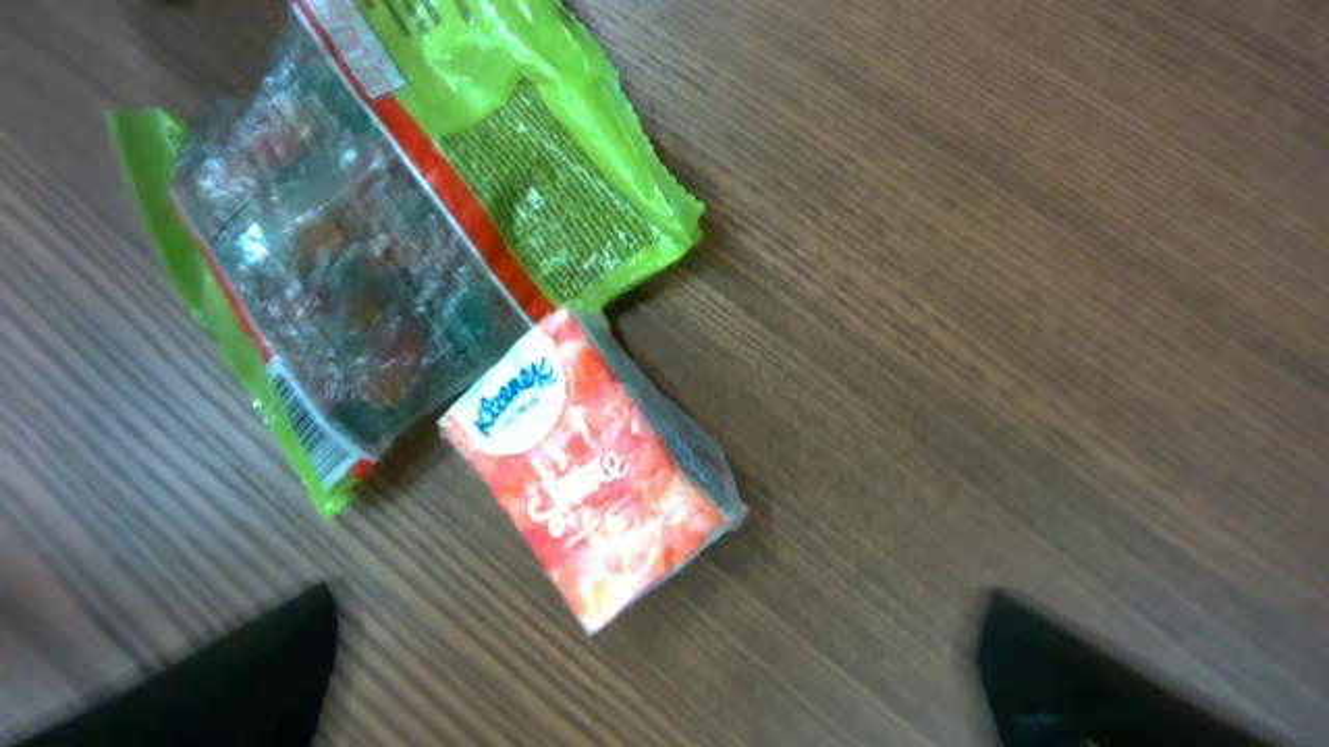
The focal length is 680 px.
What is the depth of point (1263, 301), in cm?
17.2
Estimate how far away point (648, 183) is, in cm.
18.6
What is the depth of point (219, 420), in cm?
23.2
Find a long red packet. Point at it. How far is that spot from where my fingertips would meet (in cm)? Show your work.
Where the fingertips would meet: at (656, 618), depth ≈ 9.5 cm
Long red packet: at (607, 476), depth ≈ 17.4 cm
Forward = object depth − fingertip depth = 17.4 − 9.5 = 7.9 cm
Right of the fingertips ≈ -1.3 cm
Down from the fingertips ≈ -0.8 cm
Distance = √(forward² + right² + down²) = √(7.9² + (-1.3)² + (-0.8)²) = 8.0 cm
